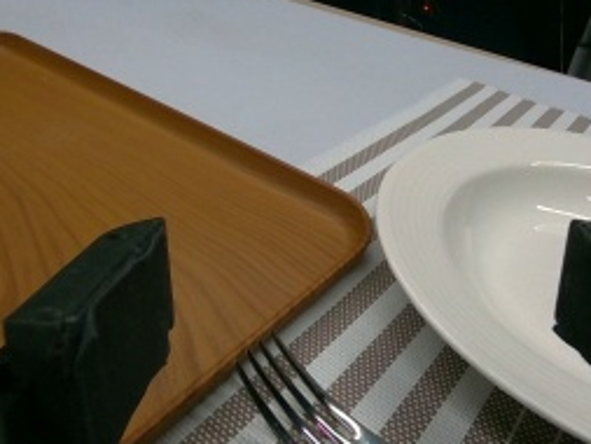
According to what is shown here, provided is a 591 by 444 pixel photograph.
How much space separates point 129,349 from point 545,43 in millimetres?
1981

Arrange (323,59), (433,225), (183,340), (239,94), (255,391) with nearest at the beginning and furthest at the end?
(255,391) → (183,340) → (433,225) → (239,94) → (323,59)

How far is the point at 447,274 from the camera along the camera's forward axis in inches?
7.17

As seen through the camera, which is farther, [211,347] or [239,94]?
[239,94]

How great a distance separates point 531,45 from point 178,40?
64.36 inches

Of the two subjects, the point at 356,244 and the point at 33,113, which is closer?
the point at 356,244

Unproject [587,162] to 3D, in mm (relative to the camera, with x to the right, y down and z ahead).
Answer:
(160, -33, 268)

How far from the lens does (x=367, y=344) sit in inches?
7.57

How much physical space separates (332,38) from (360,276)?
35.9 centimetres

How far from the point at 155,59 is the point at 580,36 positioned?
164.1 centimetres

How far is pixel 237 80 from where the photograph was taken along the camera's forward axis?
404 mm

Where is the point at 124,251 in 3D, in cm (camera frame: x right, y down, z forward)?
(-2.5, 0.4, 7.5)

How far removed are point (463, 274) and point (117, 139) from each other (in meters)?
0.212

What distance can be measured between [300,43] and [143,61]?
0.156 m

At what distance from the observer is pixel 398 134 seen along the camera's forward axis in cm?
34.2

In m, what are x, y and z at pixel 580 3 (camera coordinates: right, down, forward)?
(0.923, -0.708, 1.578)

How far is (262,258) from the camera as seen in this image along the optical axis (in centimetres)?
22.5

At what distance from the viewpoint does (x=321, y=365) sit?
0.183 metres

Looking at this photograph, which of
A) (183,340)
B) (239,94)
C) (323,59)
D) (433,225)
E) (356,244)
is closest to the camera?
(183,340)

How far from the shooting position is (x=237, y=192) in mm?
264

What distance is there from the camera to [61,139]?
0.981ft

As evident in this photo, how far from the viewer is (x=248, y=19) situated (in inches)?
21.68
